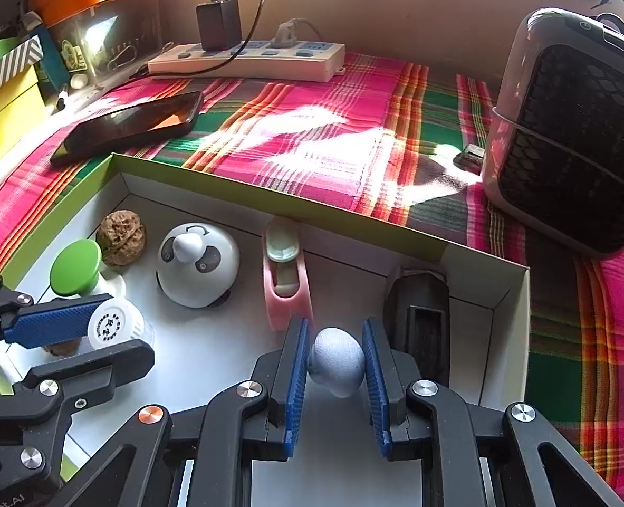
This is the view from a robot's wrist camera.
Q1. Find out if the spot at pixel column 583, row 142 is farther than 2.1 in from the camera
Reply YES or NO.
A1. YES

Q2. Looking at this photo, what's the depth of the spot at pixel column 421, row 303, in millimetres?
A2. around 119 mm

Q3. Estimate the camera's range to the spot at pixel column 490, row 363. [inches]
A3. around 4.7 in

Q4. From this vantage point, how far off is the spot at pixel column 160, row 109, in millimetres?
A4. around 262 mm

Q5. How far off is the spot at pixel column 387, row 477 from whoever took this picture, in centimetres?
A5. around 9.9 cm

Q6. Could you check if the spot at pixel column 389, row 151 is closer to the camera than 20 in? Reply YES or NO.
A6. YES

